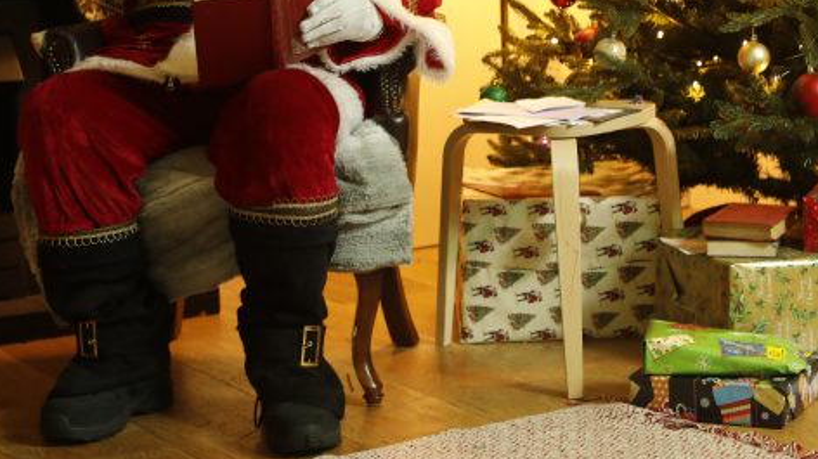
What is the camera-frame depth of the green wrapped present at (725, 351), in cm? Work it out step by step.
Edge pixels: (643, 346), (807, 361)
Real span parallel to the image plane ~ 25.4 cm
Span in pixels = sqrt((807 - 643)**2 + (361 - 346)**2) = 165 px
Focal length ~ 1660 px
Distance from the camera = focal length * real span / span in pixels = 1660 * 25.4 / 165 = 255.5 cm
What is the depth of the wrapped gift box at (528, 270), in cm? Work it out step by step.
Edge pixels: (460, 268), (656, 268)
Real span parallel to the image plane ~ 36.0 cm
Span in pixels = 656 - 460 = 196 px
Distance from the camera = focal length * real span / span in pixels = 1660 * 36.0 / 196 = 304.9 cm
